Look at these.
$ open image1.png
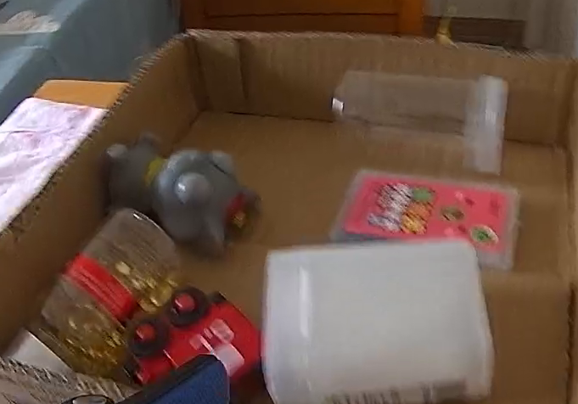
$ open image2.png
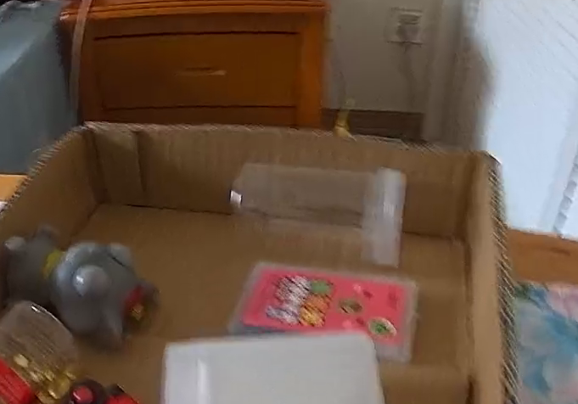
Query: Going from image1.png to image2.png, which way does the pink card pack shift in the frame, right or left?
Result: Left
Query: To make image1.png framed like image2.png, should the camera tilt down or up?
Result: Up
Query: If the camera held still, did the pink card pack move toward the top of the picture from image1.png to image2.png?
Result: No
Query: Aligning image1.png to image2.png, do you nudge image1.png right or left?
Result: Left
